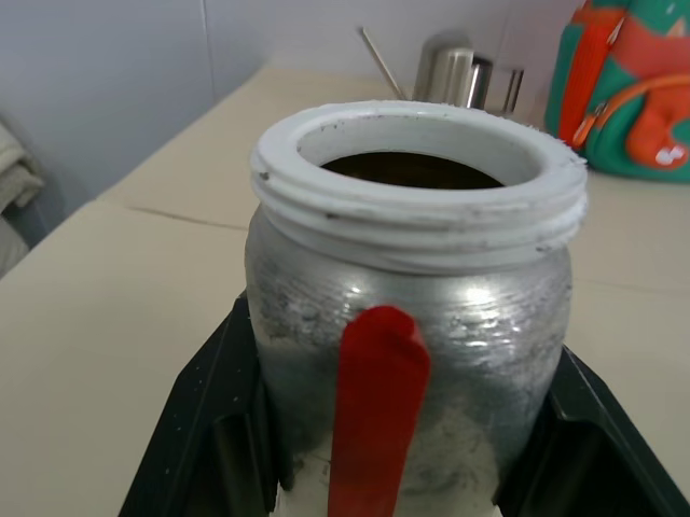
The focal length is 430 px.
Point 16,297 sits 243 millimetres from the camera.
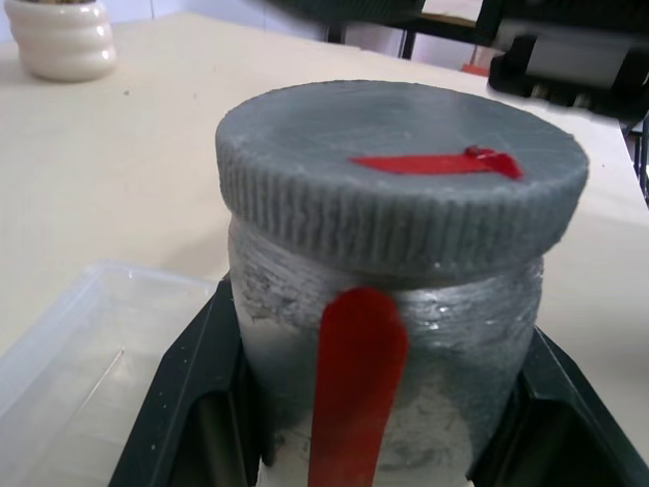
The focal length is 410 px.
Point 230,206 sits 57 millimetres from the camera.
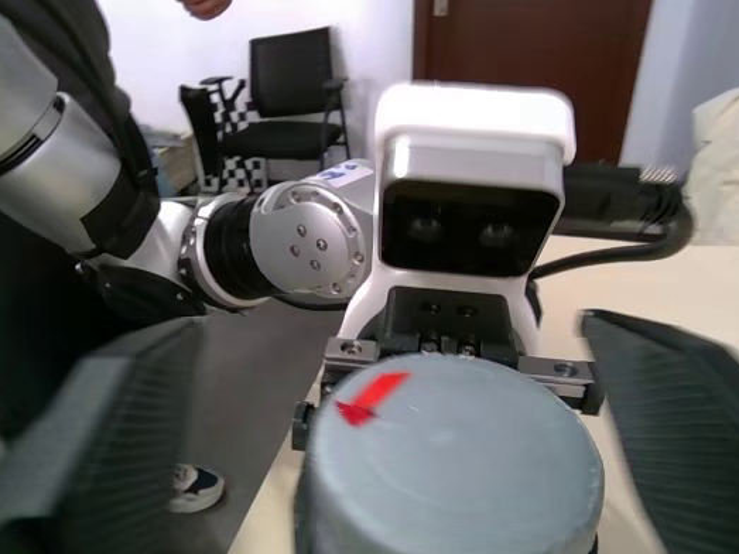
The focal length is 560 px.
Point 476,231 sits 145 millimetres from the camera.
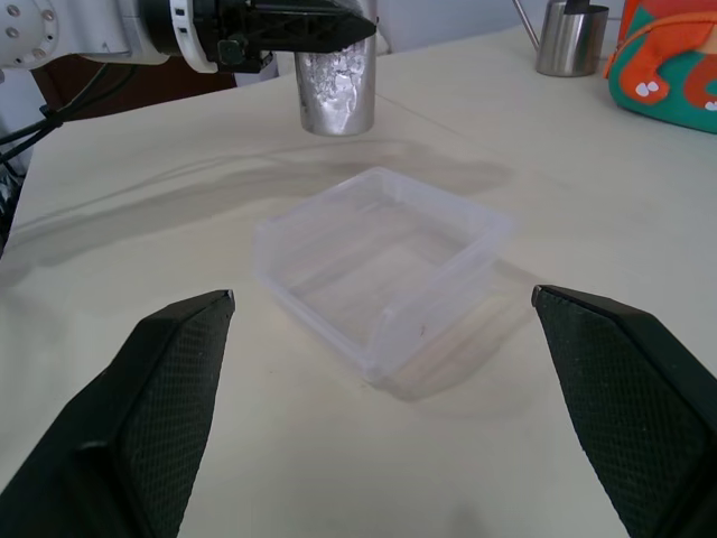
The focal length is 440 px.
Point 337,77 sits 305 millimetres from the camera.
